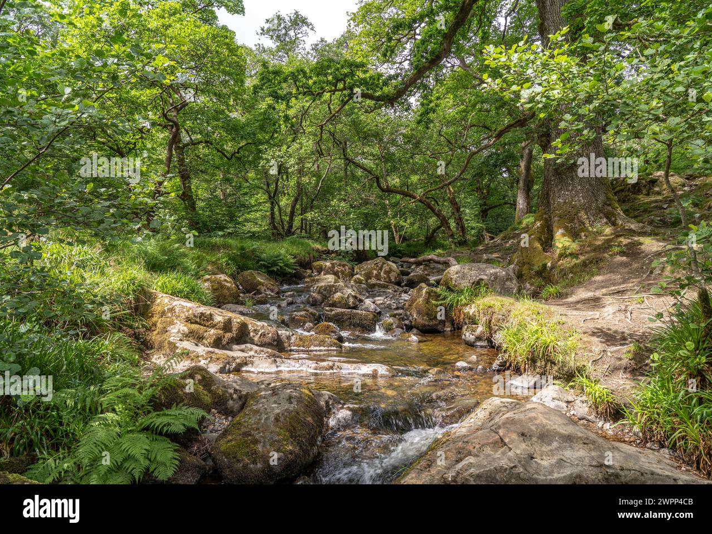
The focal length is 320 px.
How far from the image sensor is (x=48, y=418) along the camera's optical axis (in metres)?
3.39

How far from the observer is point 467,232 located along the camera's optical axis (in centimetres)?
2346

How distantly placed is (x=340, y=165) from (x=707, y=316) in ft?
71.9

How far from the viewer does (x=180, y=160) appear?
51.1 ft

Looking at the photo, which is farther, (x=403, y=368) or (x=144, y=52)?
(x=403, y=368)

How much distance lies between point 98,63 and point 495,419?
5.22 metres

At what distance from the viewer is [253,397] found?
182 inches

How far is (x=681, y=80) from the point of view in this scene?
8.34 feet

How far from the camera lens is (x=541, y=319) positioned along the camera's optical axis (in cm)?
677

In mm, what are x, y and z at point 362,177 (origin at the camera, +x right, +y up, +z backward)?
(494, 6936, -24981)

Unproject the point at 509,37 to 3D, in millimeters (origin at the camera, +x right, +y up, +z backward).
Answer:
(7274, 10884, -15186)

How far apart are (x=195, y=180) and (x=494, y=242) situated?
16.6 metres

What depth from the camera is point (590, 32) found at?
25.0 ft

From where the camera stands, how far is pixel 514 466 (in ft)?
9.06

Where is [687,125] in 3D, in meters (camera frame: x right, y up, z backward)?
(2.99, 1.28, -2.87)

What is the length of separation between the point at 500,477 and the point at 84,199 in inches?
175

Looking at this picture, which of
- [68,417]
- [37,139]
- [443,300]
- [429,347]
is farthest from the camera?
[443,300]

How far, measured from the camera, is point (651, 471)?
8.79 ft

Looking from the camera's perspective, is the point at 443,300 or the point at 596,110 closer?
the point at 596,110

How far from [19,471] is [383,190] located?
14944 millimetres

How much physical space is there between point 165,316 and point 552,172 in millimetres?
11665

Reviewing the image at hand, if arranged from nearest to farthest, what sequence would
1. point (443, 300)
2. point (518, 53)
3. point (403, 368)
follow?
point (518, 53) → point (403, 368) → point (443, 300)

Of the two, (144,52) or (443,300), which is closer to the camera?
(144,52)
